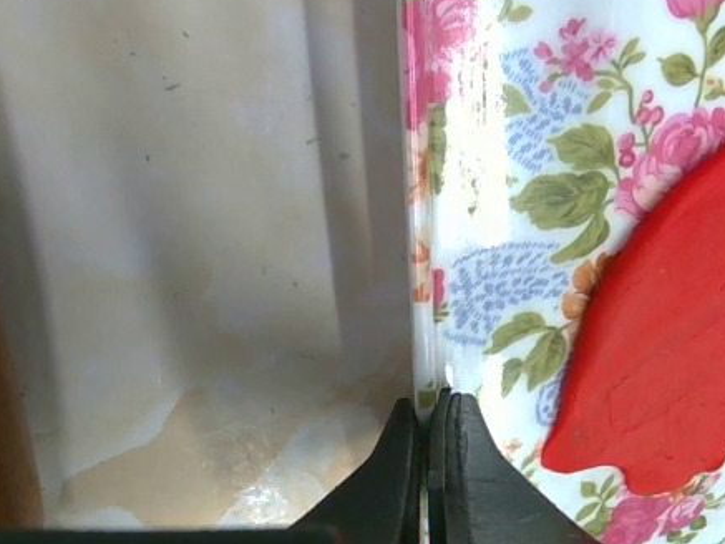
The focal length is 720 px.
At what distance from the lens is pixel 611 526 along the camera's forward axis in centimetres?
19.2

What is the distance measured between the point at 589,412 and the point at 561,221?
51mm

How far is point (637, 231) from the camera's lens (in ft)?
0.481

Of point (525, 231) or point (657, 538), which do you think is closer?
point (525, 231)

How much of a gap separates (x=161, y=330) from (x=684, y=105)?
0.106m

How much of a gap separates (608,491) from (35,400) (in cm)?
13.9

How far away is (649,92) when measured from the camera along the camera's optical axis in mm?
133

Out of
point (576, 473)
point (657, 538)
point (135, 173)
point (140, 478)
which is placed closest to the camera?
point (135, 173)

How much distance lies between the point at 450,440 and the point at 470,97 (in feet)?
0.187

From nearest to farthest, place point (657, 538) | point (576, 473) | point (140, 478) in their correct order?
point (140, 478) < point (576, 473) < point (657, 538)

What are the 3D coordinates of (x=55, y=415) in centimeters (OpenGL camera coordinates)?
(-5.0, -2.4, -12.2)

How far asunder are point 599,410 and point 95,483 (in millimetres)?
109

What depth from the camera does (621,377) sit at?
16.2cm

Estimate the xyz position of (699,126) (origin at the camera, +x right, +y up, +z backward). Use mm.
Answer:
(68, 29, -140)

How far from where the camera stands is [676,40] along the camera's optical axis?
130 mm

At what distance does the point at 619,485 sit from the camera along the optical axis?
0.183 metres

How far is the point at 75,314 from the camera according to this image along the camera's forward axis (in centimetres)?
11.6

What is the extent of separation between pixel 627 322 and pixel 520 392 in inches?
1.12

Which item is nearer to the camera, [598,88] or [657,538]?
[598,88]

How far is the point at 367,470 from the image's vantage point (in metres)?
0.101

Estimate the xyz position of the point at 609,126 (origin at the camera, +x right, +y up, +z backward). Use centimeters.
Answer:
(4.7, 2.7, -13.3)

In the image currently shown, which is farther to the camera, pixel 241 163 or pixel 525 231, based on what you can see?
pixel 525 231

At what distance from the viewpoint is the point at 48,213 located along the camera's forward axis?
0.357 ft
